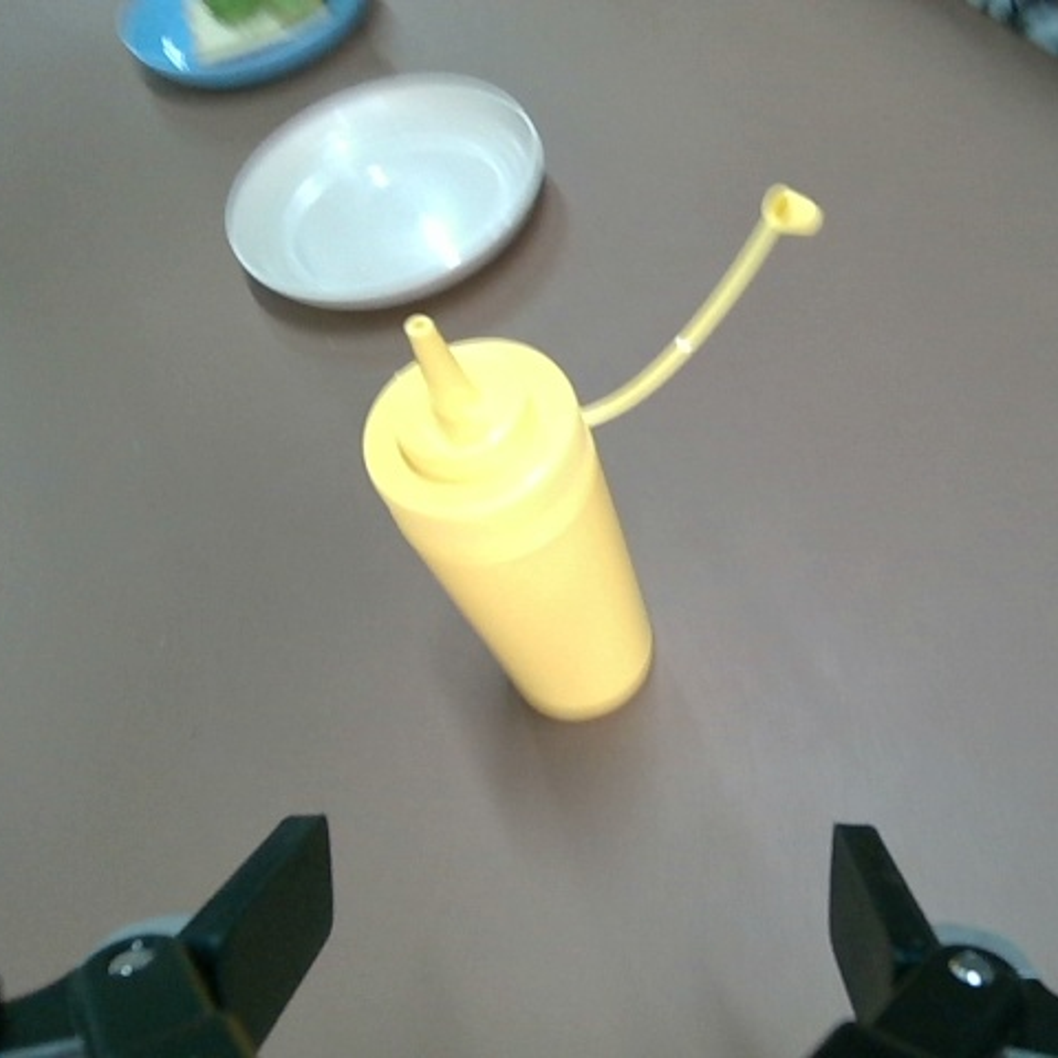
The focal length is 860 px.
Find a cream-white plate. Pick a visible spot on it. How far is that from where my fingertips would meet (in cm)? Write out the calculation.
Where the fingertips would meet: pixel (588, 843), depth ≈ 16.4 cm
Cream-white plate: pixel (397, 186), depth ≈ 55.0 cm
Ahead = object depth − fingertip depth = 55.0 − 16.4 = 38.6 cm
Right of the fingertips ≈ -14.9 cm
Down from the fingertips ≈ -28.4 cm
Straight-line distance = √(ahead² + right² + down²) = √(38.6² + (-14.9)² + (-28.4)²) = 50.2 cm
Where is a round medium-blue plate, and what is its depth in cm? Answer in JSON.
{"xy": [157, 34], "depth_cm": 67.2}
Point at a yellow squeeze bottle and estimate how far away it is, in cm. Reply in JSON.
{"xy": [479, 446], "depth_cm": 22.0}
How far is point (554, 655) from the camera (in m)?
0.292
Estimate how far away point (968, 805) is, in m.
0.321
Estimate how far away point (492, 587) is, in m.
0.244
